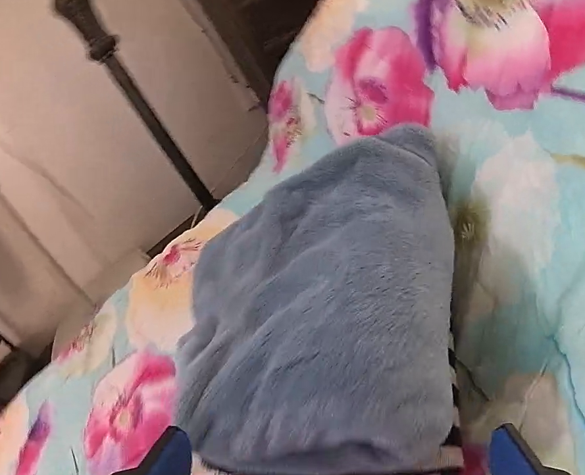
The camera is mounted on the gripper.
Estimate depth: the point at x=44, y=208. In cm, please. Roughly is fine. 90 centimetres
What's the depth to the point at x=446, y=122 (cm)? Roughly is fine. 32 centimetres
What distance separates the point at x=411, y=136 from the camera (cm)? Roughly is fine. 31 centimetres
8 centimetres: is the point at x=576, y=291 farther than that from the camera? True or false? true
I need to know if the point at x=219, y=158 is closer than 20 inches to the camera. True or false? false
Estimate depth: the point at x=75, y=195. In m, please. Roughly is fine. 0.92 metres
